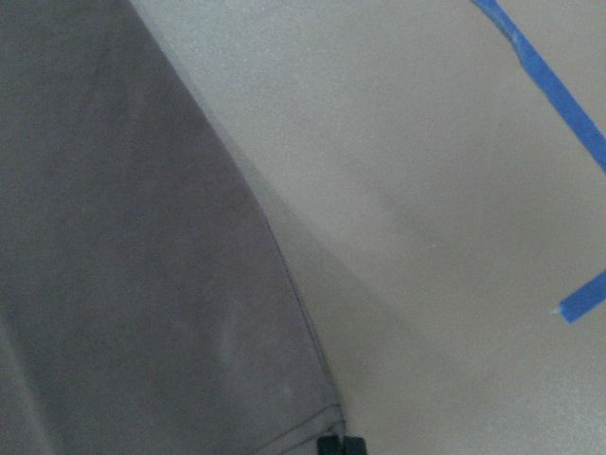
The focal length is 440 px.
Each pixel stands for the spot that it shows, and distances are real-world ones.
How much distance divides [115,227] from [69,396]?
0.08 metres

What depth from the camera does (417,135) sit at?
0.21 m

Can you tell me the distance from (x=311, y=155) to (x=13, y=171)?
14.7 cm

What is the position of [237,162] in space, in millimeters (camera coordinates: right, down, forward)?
(-32, -31, 211)

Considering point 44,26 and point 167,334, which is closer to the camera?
point 167,334

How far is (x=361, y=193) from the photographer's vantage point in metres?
0.21

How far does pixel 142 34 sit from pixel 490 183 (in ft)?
0.61

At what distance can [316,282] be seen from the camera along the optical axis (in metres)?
0.20

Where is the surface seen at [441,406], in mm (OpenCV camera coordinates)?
(61, 80, 194)

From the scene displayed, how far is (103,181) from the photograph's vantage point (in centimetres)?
21.2

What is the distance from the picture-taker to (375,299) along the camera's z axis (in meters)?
0.20

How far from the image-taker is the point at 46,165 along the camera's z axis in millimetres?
214

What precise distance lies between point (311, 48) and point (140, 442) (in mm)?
201

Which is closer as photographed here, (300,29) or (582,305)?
(582,305)

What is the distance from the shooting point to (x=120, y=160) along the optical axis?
21.2 centimetres

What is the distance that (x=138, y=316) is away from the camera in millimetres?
204

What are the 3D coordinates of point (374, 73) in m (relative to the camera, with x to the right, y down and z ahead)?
(0.034, -0.074, 0.213)

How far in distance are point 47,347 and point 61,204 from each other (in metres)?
0.07

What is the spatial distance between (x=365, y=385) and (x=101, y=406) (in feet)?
0.40

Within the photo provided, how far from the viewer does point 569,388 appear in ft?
0.63

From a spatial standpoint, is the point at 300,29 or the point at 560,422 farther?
the point at 300,29
